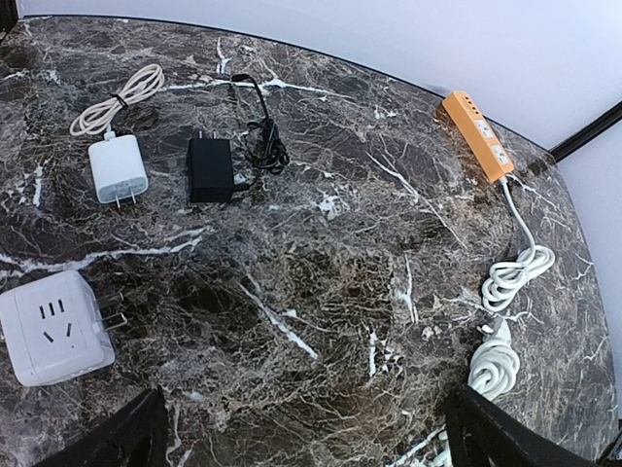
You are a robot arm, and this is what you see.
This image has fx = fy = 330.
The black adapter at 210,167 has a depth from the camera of 25.4 centimetres.
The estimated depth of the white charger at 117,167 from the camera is 22.2 centimetres.
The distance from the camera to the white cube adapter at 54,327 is 14.2 centimetres.
